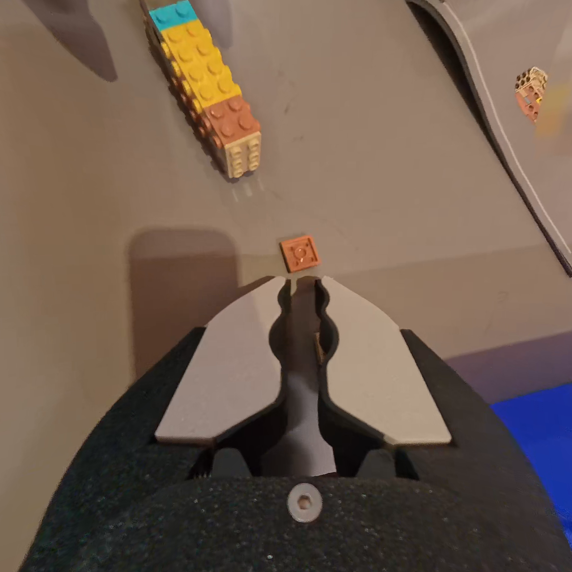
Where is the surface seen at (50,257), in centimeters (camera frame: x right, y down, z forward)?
(-10.3, -1.2, 13.7)

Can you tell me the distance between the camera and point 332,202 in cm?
15.5

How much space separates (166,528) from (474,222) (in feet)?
0.63

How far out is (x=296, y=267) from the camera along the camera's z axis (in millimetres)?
146

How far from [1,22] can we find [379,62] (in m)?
0.18

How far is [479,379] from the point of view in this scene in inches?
6.09

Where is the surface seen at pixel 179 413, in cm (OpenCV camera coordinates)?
(-2.4, 3.0, 6.8)

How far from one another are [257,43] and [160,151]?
0.251 feet

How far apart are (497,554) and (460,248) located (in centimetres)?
15.3

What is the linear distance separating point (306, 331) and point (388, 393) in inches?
3.05

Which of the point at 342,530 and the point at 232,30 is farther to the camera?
the point at 232,30

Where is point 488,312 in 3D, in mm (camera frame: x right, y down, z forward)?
(118, 15, 160)

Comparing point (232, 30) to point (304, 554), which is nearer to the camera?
point (304, 554)

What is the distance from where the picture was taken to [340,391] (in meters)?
0.07

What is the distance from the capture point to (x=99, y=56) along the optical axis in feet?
0.49

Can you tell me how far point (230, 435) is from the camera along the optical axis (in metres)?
0.06

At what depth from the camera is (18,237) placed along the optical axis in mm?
136

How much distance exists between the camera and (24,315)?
133mm

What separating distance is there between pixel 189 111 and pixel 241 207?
5.3cm

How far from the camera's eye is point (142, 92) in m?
0.15

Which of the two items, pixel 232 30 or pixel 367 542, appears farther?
pixel 232 30
